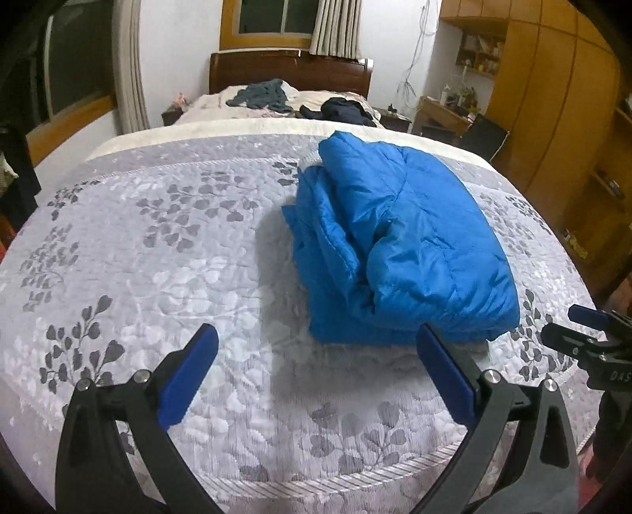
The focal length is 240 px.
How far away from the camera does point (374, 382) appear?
0.196 meters

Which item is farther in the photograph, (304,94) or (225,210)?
(304,94)

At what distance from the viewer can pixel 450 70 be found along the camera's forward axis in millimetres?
1977

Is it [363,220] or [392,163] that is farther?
[392,163]

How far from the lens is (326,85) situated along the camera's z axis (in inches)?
85.05

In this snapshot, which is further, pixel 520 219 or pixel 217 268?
pixel 520 219

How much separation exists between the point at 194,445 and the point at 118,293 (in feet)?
0.637

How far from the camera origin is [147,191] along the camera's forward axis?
34.8 centimetres

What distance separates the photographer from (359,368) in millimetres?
204

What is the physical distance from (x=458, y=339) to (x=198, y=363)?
0.750ft

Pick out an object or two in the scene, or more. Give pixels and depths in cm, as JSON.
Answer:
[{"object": "blue puffer jacket", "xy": [399, 244], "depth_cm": 15.0}, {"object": "wooden headboard", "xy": [288, 71], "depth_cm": 202.0}, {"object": "grey leaf-patterned bedspread", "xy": [158, 244], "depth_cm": 27.3}]

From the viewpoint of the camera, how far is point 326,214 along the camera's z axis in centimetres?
19.8

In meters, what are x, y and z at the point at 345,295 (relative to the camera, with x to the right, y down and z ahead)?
(0.018, 0.024, 0.158)

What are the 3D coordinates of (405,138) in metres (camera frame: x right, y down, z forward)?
(0.273, -0.378, 0.663)

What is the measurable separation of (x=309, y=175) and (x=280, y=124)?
19.14 inches

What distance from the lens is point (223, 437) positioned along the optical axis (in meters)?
0.146

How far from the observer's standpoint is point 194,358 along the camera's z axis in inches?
3.25

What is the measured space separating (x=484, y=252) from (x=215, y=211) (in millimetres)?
340
